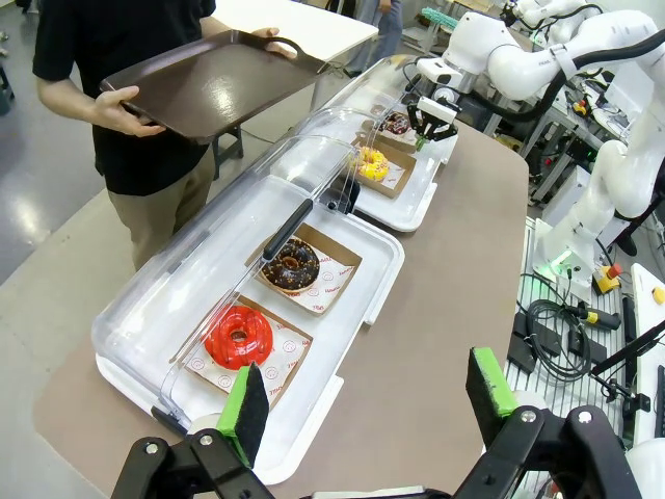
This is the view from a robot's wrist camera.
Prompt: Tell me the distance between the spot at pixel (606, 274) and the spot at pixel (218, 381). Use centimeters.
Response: 110.5 cm

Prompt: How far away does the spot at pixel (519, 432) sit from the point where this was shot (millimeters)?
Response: 82 mm

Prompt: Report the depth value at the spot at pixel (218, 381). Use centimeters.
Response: 46.4 cm

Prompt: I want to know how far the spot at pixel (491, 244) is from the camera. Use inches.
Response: 29.6 in

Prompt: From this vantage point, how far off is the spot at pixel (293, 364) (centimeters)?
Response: 50.0 cm

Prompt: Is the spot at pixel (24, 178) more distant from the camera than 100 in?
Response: no

